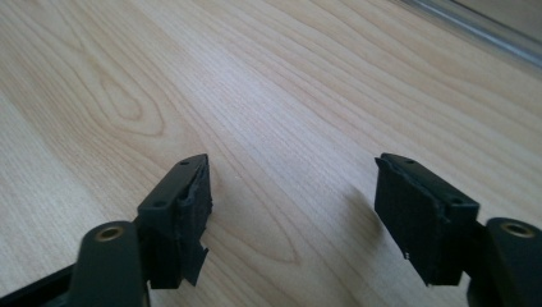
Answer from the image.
Does the gap between the lens and point 111,186 exceed 30 cm? Reply YES or NO. -> NO.
Work out how far point 313,105 is from the camera's viewpoint. Report lengths in centimeters. No need to be exact. Answer in a sentence. -> That's 13 cm.
I want to know how far point 197,142 is from the camera. Report lengths in centimeters. No need to be exact. Answer in a sentence. -> It's roughly 12 cm from the lens.
What depth would a depth sensor at the camera report for point 526,146, in centimeters? No need to be exact. Tell me briefly. -> Approximately 12 cm.
Is point 477,45 or is point 251,215 the farther one from the camera? Answer in a sentence. -> Point 477,45 is deeper.
What's the z-distance of point 283,204 from the camera, in centimeters? No need to be exact. Tell me briefly. -> Depth: 11 cm.
Taking depth into account, what's the distance between point 197,142 and point 526,146, in centimeters? No need to be exact. Tell me briefly. -> Somewhere around 15 cm.
